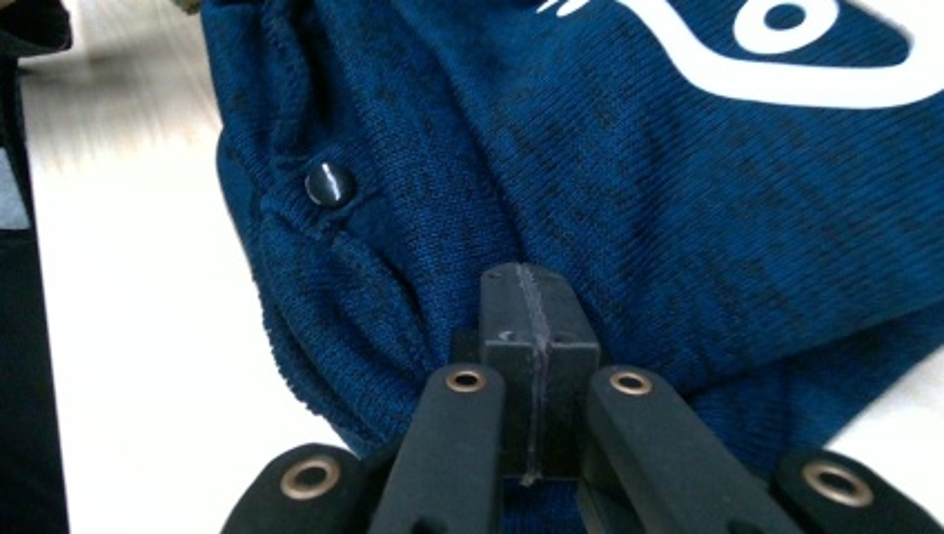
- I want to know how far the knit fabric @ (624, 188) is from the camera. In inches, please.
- About 4.5 in
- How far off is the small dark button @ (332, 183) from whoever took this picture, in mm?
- About 155 mm
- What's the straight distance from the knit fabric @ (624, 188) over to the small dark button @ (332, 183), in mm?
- About 90 mm
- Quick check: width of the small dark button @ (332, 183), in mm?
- About 15 mm
